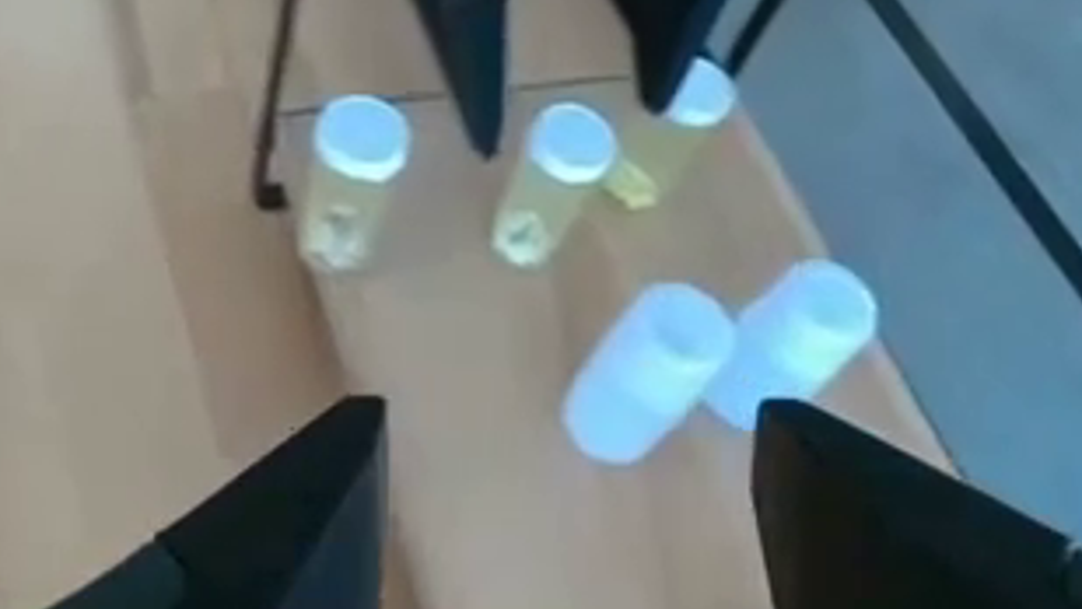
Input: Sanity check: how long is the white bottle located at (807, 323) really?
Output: 0.064 m
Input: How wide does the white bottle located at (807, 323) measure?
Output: 0.031 m
